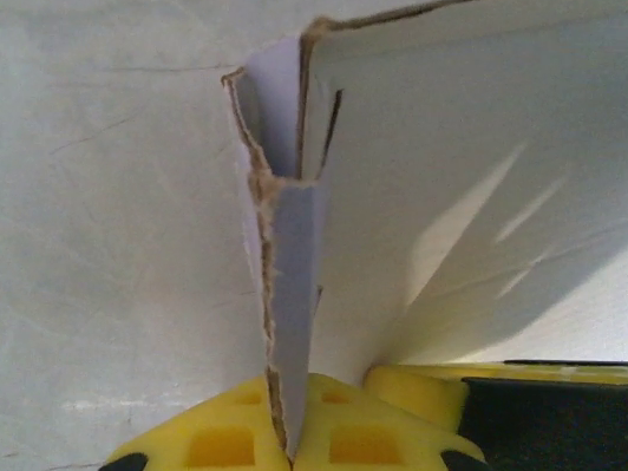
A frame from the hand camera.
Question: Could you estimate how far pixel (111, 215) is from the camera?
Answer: Around 10.3cm

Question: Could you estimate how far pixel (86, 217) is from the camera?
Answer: Around 10.1cm

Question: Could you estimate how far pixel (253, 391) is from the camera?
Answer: Around 8.2cm

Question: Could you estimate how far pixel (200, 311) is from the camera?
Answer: Around 11.6cm

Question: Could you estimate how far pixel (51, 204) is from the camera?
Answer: Around 9.7cm

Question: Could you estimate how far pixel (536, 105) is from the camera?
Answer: Around 13.9cm

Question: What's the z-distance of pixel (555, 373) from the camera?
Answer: Around 9.9cm

